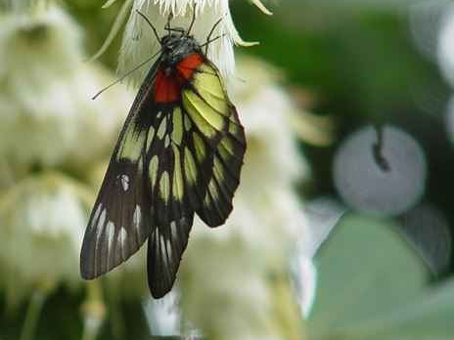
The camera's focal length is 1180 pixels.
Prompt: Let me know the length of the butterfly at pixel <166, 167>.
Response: ~4.2 cm

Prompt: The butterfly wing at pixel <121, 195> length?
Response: ~3.6 cm

